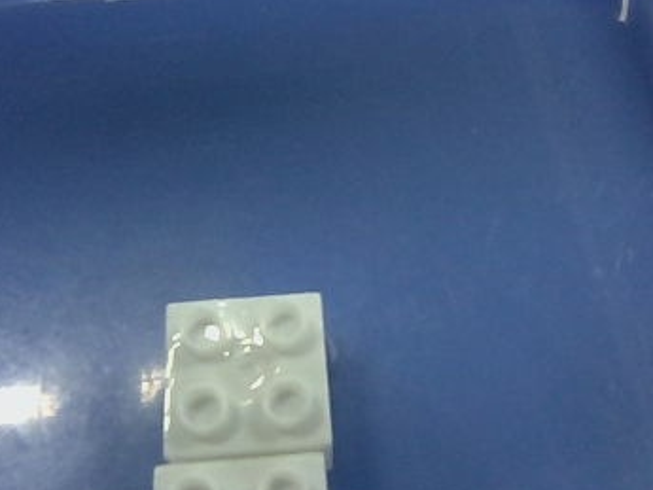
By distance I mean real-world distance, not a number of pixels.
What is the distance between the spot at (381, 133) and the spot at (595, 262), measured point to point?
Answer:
About 6.1cm
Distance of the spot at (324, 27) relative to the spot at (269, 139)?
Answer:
About 4.0cm
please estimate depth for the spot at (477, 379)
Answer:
About 19.1cm
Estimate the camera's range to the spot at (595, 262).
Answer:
About 20.5cm
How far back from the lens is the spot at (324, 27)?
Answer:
About 24.0cm
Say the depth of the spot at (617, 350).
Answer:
About 19.4cm
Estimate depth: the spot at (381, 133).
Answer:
About 22.3cm
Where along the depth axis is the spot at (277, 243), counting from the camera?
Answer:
About 20.8cm
